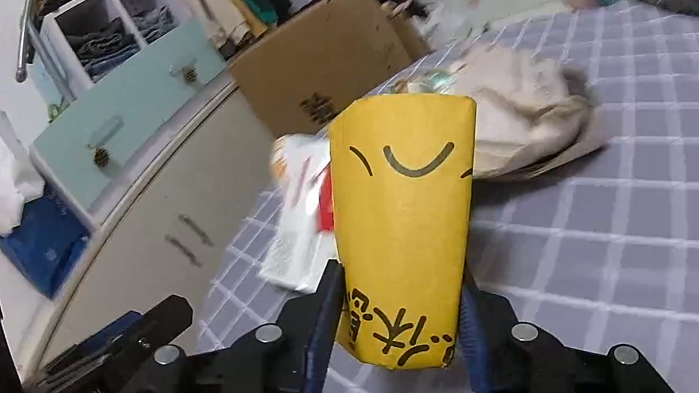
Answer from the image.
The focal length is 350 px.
Question: Find the distance between the yellow paper bag located at x=404, y=228 and the checked bedspread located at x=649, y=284.
(A) 2.5 inches
(B) 4.6 inches
(C) 0.8 inches
(D) 1.4 inches
Answer: (B)

Question: Please work out how wide the yellow paper bag is.
(A) 1.2 inches
(B) 1.8 inches
Answer: (B)

Question: Please tell me the depth of the checked bedspread as seen from the camera.
(A) 0.6 inches
(B) 2.4 inches
(C) 1.2 inches
(D) 4.7 inches
Answer: (D)

Question: Tell me the distance from the viewpoint to the yellow paper bag.
(A) 3.9 inches
(B) 0.4 inches
(C) 1.9 inches
(D) 0.9 inches
Answer: (A)

